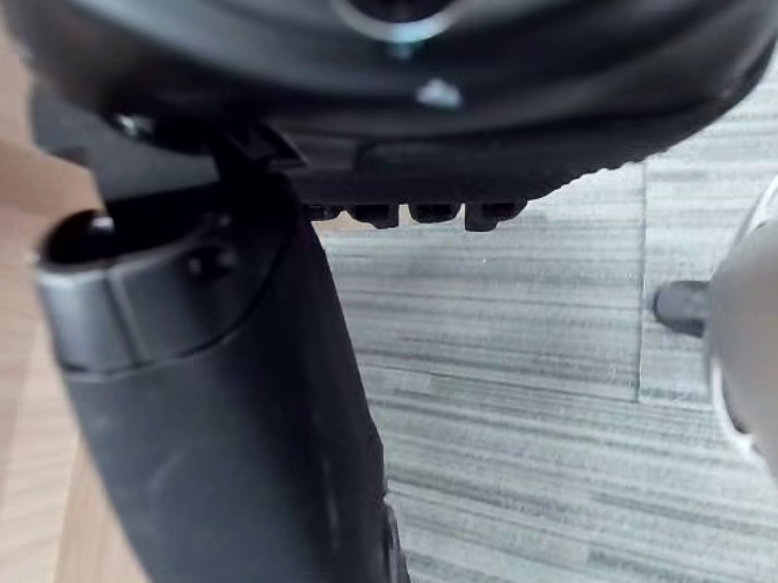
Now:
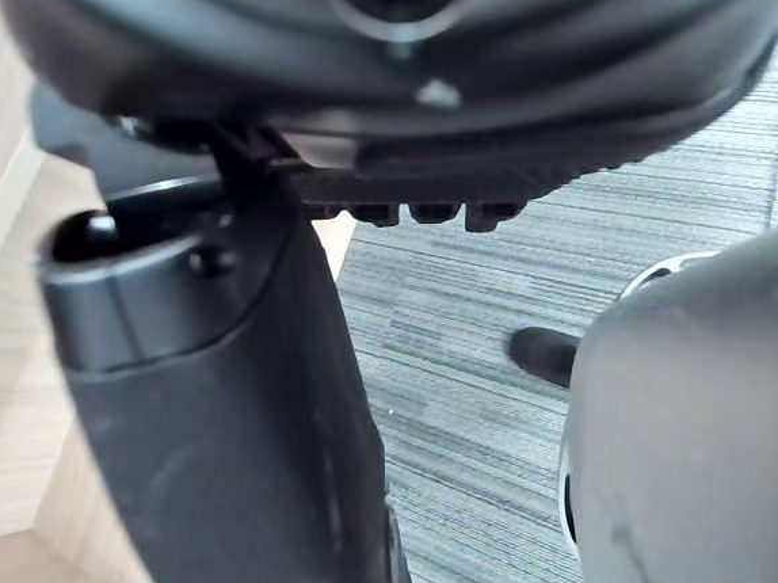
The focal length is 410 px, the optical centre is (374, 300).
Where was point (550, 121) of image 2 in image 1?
on the gripper
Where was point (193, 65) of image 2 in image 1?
on the gripper
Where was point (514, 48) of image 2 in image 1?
on the gripper
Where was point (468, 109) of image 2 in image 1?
on the gripper
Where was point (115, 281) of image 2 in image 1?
on the gripper
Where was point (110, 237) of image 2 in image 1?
on the gripper
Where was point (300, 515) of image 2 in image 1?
on the gripper
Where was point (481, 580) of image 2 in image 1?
out of view
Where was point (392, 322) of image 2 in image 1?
hidden
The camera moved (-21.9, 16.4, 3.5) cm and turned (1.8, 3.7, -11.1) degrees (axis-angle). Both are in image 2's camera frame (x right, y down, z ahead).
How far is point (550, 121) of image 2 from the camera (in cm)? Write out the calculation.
Match in image 1: it moves with the camera, so can't triangulate
Depth ≈ 4.9 cm
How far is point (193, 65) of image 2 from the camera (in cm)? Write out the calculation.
Match in image 1: it moves with the camera, so can't triangulate
Depth ≈ 4.1 cm
